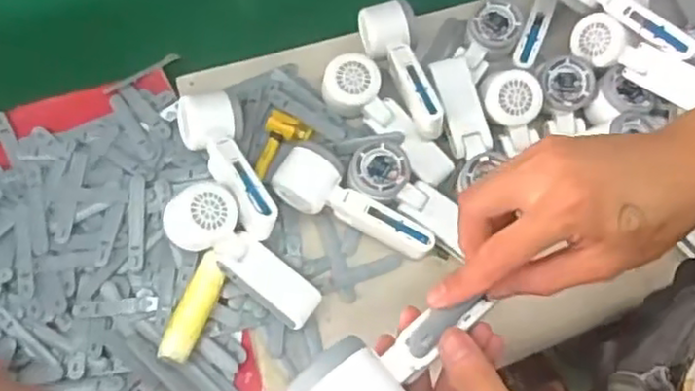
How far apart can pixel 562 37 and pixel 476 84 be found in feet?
0.386

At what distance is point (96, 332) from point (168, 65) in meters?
0.290

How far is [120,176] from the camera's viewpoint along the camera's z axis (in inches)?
27.36

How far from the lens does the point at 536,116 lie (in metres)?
0.690

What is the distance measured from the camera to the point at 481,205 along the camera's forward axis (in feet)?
1.243

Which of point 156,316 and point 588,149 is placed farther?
point 156,316

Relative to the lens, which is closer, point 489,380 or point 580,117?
point 489,380

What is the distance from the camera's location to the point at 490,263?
1.197 ft

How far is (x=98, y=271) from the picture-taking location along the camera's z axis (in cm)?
67.5

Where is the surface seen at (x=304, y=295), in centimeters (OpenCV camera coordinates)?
(-4.0, 9.3, 65.1)

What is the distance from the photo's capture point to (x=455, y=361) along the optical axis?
375mm

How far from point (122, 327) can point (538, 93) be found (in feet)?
1.537

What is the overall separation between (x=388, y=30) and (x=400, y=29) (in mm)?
13

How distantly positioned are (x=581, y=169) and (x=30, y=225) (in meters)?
0.548

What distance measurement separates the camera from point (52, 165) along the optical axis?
0.700 meters

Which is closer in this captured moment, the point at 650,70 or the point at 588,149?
the point at 588,149

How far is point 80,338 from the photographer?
662 millimetres

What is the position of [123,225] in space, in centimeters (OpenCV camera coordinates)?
(-22.2, 2.8, 68.2)

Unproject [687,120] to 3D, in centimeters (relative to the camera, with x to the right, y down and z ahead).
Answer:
(19.6, -4.4, 38.4)

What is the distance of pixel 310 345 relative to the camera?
26.35 inches

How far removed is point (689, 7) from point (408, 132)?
1.122ft
